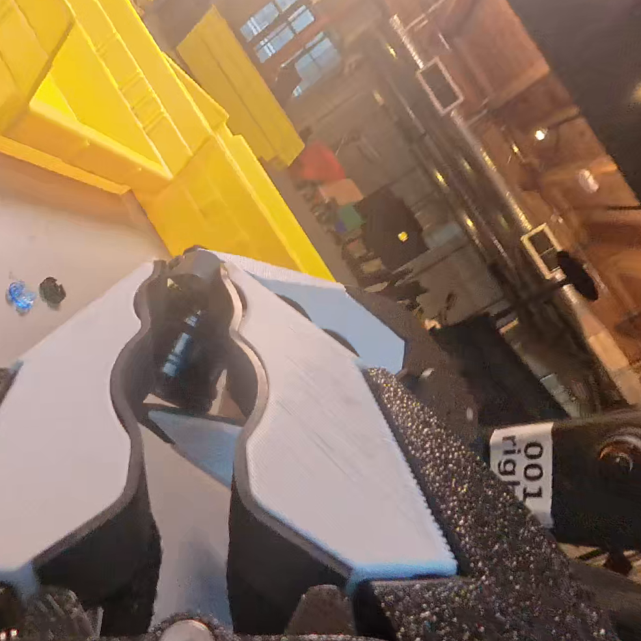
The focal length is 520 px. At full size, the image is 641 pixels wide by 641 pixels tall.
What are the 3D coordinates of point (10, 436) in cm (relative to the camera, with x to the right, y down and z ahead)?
(-4.8, 1.8, 7.2)

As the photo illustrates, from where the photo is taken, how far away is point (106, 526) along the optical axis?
0.208 ft

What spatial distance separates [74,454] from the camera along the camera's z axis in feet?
0.24

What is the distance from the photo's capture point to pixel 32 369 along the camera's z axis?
86mm

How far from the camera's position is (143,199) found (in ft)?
1.63

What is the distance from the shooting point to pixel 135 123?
0.46 m

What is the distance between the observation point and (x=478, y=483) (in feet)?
0.27

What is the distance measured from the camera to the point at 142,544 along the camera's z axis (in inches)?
2.76

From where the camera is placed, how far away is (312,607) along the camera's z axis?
0.199 feet

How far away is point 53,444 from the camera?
0.07m
